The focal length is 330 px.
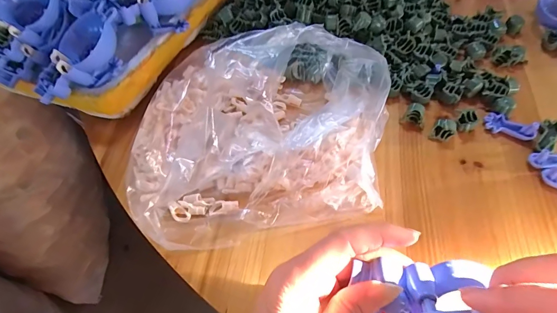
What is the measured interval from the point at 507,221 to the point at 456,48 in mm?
184

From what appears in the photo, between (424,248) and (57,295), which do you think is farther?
(57,295)

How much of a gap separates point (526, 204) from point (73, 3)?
430mm

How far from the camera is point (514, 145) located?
0.289 m

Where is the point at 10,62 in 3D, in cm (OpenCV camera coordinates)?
(-24.2, -8.5, 30.2)

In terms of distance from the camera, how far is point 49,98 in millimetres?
299

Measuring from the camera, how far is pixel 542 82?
0.321m

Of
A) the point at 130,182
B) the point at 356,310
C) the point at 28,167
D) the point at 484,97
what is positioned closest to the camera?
the point at 356,310

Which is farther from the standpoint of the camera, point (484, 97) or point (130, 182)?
point (484, 97)

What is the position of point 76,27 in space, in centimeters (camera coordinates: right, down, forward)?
(-19.2, -12.3, 31.8)

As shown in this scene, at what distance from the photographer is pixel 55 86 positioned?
29.2cm

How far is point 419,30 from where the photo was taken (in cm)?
35.1

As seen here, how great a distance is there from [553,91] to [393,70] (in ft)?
0.484

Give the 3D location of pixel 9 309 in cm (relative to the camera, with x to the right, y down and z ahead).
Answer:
(-60.7, 34.5, 75.5)

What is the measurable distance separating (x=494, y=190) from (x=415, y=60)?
0.472 ft

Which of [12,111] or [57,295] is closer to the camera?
[12,111]

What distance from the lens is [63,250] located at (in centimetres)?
91.1

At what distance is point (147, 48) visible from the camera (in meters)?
0.327

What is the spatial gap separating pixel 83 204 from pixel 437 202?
0.935 m

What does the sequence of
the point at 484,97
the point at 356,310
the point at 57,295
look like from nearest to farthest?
the point at 356,310, the point at 484,97, the point at 57,295

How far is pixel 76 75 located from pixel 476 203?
0.354m

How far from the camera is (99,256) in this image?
101.0 centimetres

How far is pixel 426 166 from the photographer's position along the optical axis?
11.20 inches
